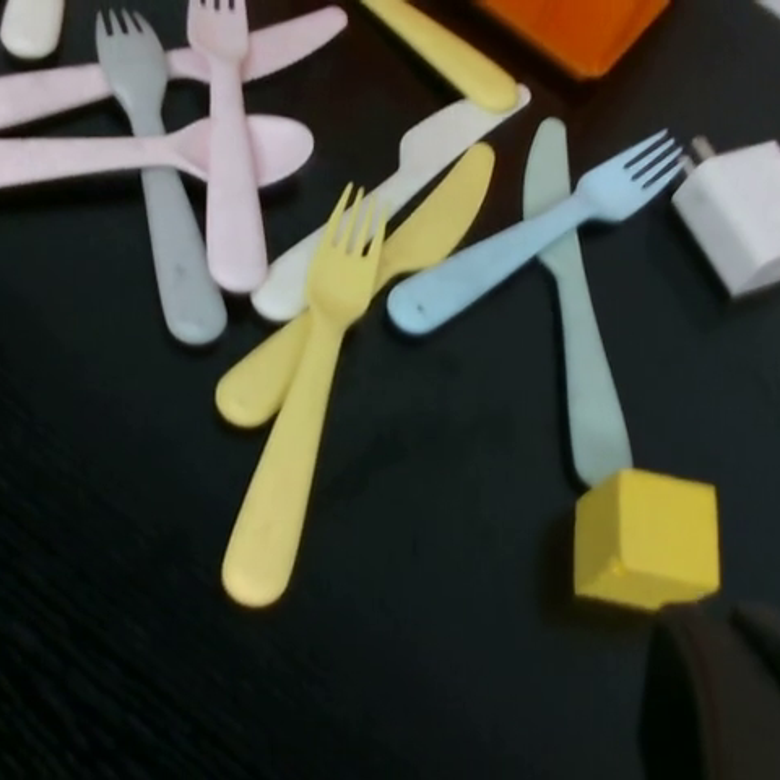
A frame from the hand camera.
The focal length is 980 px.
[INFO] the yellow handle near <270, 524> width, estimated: 0.019 meters
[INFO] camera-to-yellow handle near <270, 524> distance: 0.319 meters
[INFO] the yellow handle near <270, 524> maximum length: 0.104 meters
